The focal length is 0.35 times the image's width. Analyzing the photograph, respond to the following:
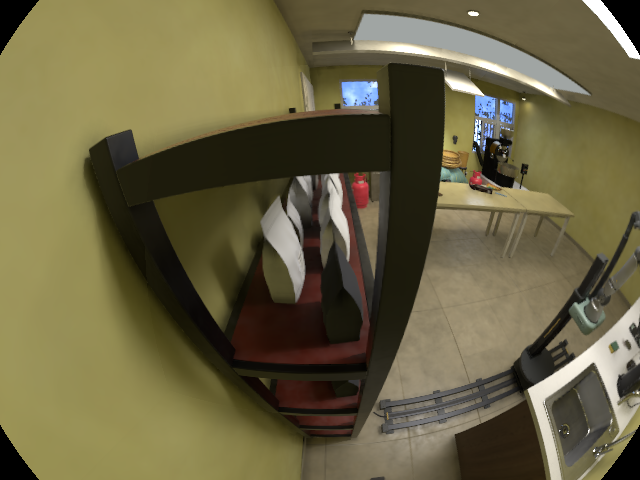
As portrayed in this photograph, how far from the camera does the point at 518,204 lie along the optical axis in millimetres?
2048

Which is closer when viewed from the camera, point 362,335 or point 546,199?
point 362,335

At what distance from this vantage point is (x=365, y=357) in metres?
0.381

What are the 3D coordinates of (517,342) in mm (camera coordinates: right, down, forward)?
(1957, 1016, 1418)

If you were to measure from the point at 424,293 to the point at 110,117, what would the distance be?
2593mm

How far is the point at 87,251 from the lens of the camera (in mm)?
157

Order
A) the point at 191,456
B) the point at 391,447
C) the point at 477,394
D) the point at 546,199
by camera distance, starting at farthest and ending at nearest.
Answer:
the point at 546,199, the point at 477,394, the point at 391,447, the point at 191,456

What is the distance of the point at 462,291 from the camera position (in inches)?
83.66

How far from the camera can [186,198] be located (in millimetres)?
373

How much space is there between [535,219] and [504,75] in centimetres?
330.1

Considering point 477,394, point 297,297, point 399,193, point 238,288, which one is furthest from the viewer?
point 477,394

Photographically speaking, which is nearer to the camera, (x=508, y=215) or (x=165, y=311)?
(x=165, y=311)

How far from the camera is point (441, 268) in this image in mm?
2486

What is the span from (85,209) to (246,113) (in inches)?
25.65

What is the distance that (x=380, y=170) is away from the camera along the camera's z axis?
0.160 m

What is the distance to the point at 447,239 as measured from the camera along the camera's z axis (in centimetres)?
296.7

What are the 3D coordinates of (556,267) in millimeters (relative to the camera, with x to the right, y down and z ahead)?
(3659, 425, 2020)

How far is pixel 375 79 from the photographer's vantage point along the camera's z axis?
3.445 meters

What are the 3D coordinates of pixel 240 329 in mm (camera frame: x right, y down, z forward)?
(-182, 204, 459)

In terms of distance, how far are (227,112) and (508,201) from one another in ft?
10.327

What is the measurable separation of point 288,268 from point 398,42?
2738mm

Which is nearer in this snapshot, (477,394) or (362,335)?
(362,335)

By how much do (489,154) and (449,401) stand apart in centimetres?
465.7
